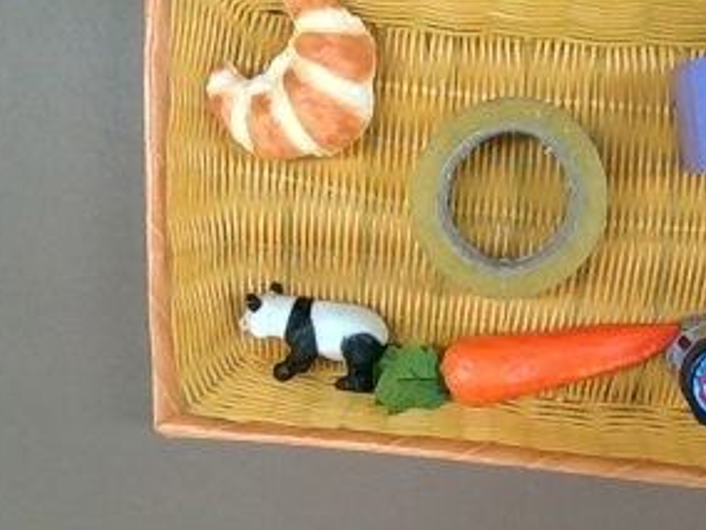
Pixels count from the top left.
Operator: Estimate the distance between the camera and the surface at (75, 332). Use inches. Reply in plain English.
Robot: The camera depth at the surface at (75, 332) is 25 inches.
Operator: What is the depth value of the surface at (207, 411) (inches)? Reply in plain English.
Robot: The camera depth at the surface at (207, 411) is 23 inches.
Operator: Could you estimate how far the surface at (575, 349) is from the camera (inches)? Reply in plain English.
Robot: Seen from the camera, the surface at (575, 349) lies at a depth of 22 inches.
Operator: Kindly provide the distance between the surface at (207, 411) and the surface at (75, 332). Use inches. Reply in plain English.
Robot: The direct distance between the surface at (207, 411) and the surface at (75, 332) works out to 5 inches.
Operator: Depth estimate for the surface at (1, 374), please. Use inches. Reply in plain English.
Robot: The surface at (1, 374) has a depth from the camera of 26 inches.
